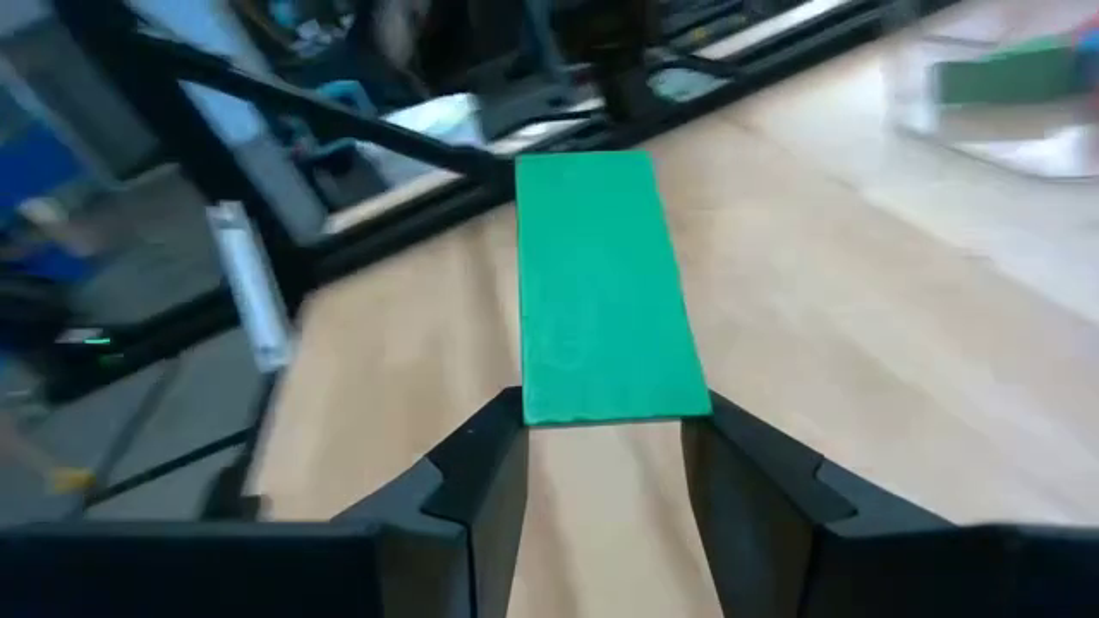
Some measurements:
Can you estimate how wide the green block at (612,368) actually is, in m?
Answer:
0.029 metres
